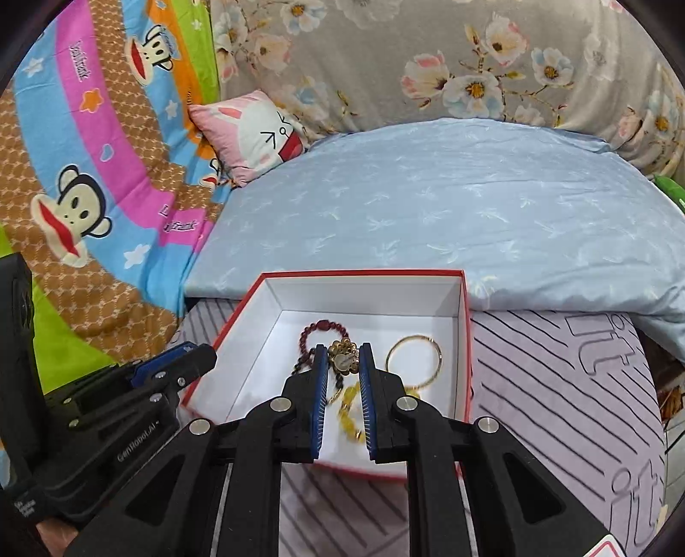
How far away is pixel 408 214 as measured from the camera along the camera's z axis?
387mm

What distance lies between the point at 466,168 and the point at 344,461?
568 mm

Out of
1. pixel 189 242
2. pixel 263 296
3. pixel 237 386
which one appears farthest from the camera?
pixel 189 242

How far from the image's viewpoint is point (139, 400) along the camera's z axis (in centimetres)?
8.4

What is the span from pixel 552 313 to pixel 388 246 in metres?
0.222

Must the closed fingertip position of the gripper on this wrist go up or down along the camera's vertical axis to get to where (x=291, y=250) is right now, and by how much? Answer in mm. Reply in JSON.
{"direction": "up", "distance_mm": 93}

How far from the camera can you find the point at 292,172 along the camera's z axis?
28.05 inches

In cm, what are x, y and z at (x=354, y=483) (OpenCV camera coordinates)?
(0.8, 15.6, 17.2)

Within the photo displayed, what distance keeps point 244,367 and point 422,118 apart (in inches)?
37.62

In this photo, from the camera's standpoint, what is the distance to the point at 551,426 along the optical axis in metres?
0.151

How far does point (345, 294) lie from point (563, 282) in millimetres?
251

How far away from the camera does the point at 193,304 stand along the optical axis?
0.429 m

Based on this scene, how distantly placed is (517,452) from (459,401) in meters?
0.139

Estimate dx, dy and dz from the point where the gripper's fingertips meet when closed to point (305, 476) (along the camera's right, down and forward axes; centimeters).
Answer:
(-3.4, 12.3, 5.4)

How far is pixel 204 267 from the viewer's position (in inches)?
16.60

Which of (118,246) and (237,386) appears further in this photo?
(118,246)

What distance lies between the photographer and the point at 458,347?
0.767 ft

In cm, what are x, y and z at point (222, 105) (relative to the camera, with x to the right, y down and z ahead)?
(-39.9, -60.2, 65.2)

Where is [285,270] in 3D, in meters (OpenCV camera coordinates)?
(-0.079, -0.025, 0.353)

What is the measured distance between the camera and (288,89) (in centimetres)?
78.4

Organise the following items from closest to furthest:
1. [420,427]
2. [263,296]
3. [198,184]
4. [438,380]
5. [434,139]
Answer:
1. [420,427]
2. [438,380]
3. [263,296]
4. [198,184]
5. [434,139]

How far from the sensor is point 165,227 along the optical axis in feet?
1.564

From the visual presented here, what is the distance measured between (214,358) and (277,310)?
0.179 meters

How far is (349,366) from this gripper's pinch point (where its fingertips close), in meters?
0.009

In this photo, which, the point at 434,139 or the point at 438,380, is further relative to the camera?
the point at 434,139

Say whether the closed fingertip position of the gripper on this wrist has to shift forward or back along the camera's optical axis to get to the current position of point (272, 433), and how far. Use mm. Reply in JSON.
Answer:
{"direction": "back", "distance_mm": 63}

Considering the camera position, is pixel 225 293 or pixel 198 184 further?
pixel 198 184
